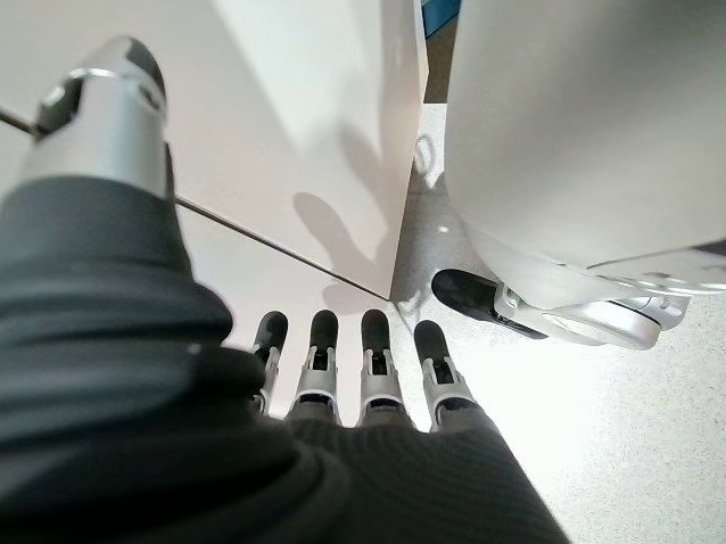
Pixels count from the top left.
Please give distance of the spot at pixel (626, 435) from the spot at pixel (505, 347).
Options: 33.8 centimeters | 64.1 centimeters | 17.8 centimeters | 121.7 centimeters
17.8 centimeters
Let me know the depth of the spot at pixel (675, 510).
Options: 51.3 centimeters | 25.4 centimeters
51.3 centimeters
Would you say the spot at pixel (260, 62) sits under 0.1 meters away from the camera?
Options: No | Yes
No
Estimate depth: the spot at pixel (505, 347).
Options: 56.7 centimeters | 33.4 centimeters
56.7 centimeters
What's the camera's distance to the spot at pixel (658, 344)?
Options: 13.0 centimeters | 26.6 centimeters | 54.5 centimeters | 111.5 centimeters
54.5 centimeters
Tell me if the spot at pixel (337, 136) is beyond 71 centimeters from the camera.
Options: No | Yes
No
